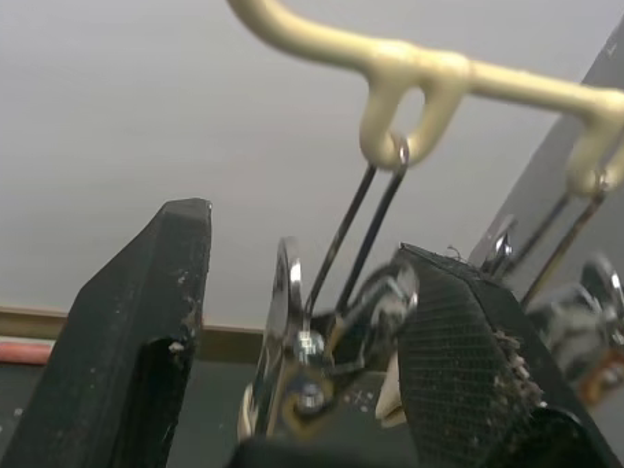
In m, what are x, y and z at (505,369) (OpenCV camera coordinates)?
(0.024, 0.017, 0.070)

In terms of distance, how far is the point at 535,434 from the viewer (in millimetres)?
66

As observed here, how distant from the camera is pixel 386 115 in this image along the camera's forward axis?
143 mm

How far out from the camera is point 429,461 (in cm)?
8.0

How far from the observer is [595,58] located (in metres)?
0.865

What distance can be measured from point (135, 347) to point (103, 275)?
0.048 ft

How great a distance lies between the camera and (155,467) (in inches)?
2.64

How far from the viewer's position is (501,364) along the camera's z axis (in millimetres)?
71

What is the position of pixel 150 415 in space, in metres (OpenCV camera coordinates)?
(-0.020, 0.022, 0.065)

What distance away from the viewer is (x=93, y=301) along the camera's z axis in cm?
6.7

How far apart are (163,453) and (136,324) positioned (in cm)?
1.7

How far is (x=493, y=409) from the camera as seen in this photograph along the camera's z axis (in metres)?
0.070

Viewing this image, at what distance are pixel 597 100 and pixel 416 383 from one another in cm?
11.2

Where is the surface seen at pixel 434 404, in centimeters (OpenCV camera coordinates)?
(1.8, 2.5, 8.2)

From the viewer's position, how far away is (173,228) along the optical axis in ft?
0.267

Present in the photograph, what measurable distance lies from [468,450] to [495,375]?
1.1cm

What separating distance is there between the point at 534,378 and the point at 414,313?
28 mm

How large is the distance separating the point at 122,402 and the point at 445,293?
2.10 inches
